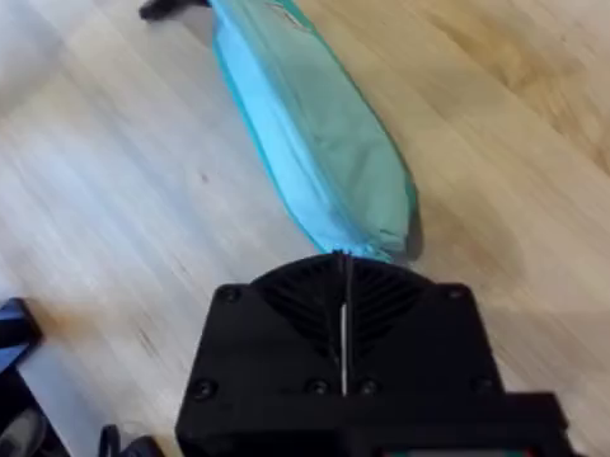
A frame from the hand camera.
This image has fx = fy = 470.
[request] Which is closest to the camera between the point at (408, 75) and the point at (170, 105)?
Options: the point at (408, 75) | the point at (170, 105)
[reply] the point at (408, 75)
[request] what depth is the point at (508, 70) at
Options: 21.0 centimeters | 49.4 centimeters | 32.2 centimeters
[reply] 32.2 centimeters
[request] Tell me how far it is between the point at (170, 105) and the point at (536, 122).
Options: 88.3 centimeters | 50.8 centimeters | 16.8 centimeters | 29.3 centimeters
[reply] 29.3 centimeters
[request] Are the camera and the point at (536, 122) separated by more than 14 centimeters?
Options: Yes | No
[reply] Yes
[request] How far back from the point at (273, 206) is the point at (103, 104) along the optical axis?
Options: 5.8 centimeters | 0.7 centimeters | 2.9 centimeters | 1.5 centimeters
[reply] 5.8 centimeters
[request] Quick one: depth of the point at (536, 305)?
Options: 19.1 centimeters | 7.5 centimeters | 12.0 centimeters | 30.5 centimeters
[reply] 30.5 centimeters
